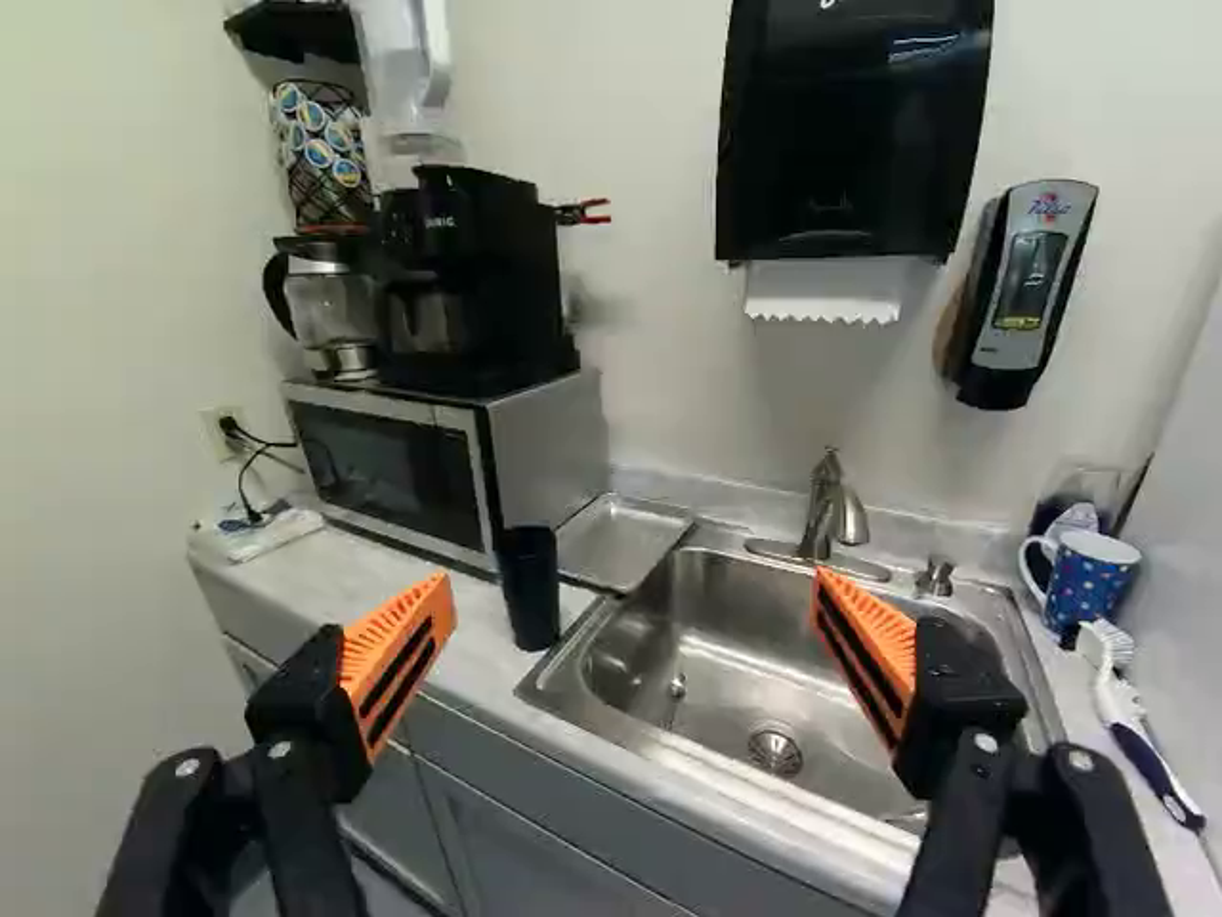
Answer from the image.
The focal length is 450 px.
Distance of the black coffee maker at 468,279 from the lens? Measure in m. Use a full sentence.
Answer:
The black coffee maker at 468,279 appears at a camera distance of 0.690 m.
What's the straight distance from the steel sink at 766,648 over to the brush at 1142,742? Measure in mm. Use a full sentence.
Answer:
distance from the steel sink at 766,648 to the brush at 1142,742 is roughly 473 mm
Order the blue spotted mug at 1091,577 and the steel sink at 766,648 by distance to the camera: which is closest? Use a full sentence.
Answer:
Comparing the blue spotted mug at 1091,577 with the steel sink at 766,648, the nearer to the camera is the blue spotted mug.
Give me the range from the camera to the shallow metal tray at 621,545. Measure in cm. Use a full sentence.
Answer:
Relative to the camera, the shallow metal tray at 621,545 sits at a depth of 85.0 cm.
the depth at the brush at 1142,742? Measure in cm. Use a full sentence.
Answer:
The z-distance from the camera to the brush at 1142,742 is 45.5 cm.
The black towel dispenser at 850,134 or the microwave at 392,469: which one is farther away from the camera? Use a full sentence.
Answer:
Measured from the camera, the farther of the black towel dispenser at 850,134 and the microwave at 392,469 is the microwave.
